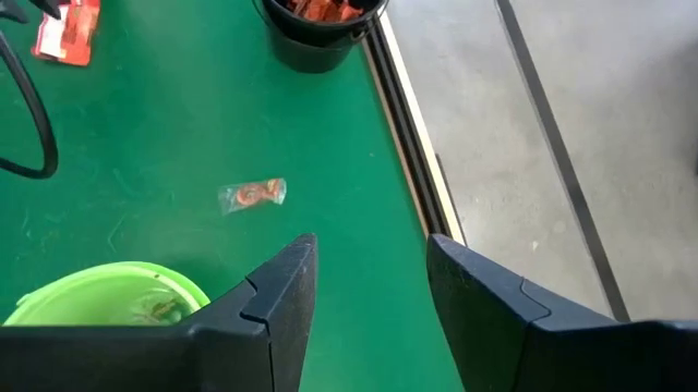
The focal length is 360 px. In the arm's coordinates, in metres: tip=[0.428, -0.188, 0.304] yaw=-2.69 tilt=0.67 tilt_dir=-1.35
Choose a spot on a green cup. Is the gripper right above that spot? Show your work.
Green cup: at (104, 294)
Going straight down, the gripper lands at: (307, 288)
Error right in the image ≈ -0.178 m
Error up in the image ≈ -0.009 m
Image right, in the arm's axes = (cos(yaw), sin(yaw)) = (cos(-2.69), sin(-2.69)) = (-0.900, -0.436)
Image up, in the arm's axes = (-sin(yaw), cos(yaw)) = (0.436, -0.900)
Move = error right × image right + error up × image up = -0.178 × (-0.900, -0.436) + (-0.009) × (0.436, -0.900) = (0.156, 0.086) m
Target = tip + move = (0.428, -0.188) + (0.156, 0.086) = (0.584, -0.102) m
Distance to move = √(0.156² + 0.086²) = 0.178 m
Lined up (within 0.02 m)? 0.178 ≥ 0.02, so no
